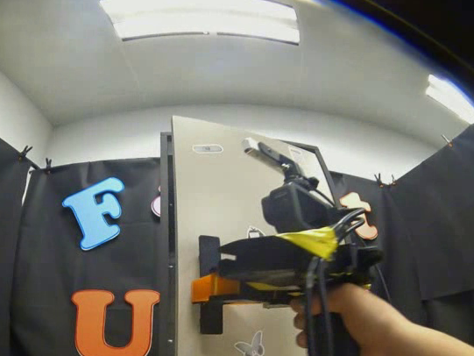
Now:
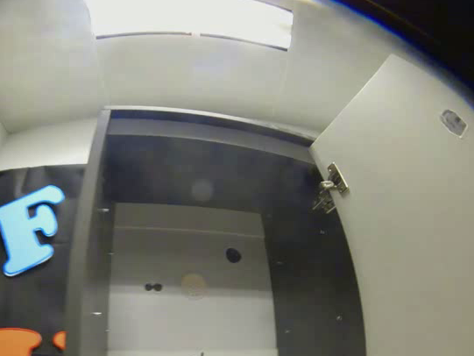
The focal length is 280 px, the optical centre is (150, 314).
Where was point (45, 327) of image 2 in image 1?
[119, 288]
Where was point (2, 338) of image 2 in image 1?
[82, 298]
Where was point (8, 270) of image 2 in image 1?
[84, 246]
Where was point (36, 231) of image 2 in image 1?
[104, 215]
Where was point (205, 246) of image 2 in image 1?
hidden
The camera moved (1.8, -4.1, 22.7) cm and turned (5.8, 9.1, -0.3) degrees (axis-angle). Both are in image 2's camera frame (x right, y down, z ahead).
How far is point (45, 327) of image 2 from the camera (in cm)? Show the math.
Same point in image 1: (119, 288)
Lens distortion: too large to triangulate
Depth by eye ≈ 69.8 cm
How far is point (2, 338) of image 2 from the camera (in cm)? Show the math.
Same point in image 1: (82, 298)
Lens distortion: too large to triangulate
Depth by eye ≈ 67.2 cm
